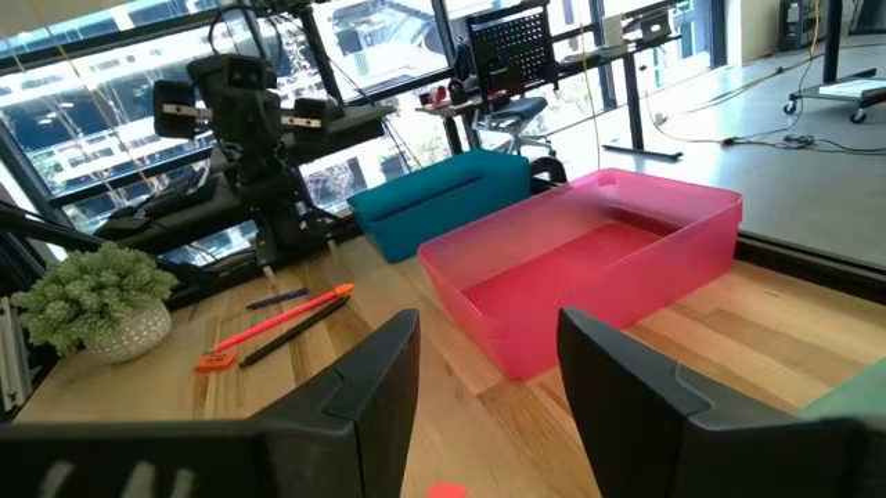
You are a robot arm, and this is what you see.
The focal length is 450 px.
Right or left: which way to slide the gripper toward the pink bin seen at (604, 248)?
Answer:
Right!
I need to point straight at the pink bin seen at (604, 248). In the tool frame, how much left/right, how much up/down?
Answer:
Right: 16.0 cm, down: 12.1 cm.
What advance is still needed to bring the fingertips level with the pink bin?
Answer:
Roughly 38.0 cm.
